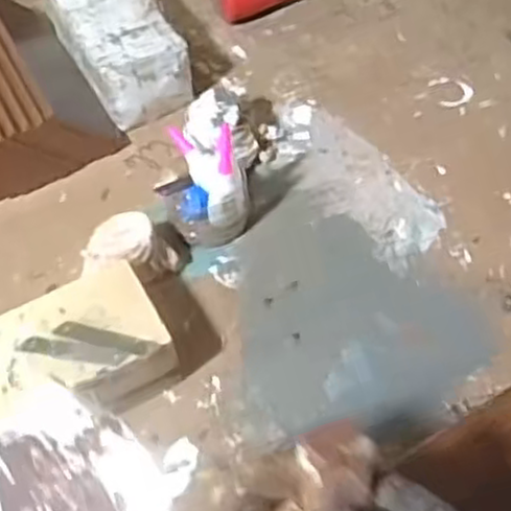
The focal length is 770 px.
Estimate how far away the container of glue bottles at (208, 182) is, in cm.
81.8
